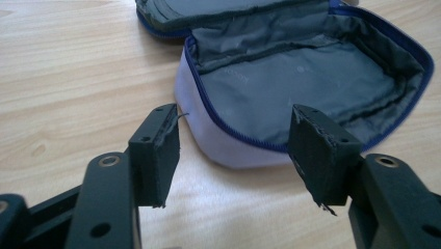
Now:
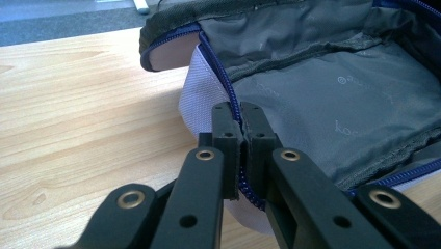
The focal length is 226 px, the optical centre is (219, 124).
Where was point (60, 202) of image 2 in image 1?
[62, 155]
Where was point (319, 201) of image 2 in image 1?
on the gripper
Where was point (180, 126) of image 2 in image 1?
hidden
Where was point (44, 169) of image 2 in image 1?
[44, 119]
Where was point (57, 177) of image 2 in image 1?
[59, 128]
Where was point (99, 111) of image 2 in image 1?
[107, 62]
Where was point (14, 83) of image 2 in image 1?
[13, 28]
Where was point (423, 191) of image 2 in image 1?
out of view
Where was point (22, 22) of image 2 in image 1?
out of view
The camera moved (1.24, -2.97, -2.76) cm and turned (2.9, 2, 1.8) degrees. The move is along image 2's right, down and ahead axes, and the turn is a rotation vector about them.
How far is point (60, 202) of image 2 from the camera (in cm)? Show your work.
In image 1: (62, 155)
Lens distortion: small
Without the rotation = (62, 155) rotated by (-2.9, -2, -1.8) degrees = (50, 173)
Shift in y = 173 − 202 = -29 px
Pixels from centre = 173 − 124 = 49 px
Depth = (focal length × move down − pixels from centre × move ahead) ÷ shift = (226 × (-2.97) − 49 × (-2.76)) ÷ (-29) = (-671.22 − (-135.24)) ÷ (-29) = -535.98 ÷ (-29) = 18.5 cm
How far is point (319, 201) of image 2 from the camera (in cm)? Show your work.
In image 1: it moves with the camera, so can't triangulate
Depth ≈ 5.6 cm
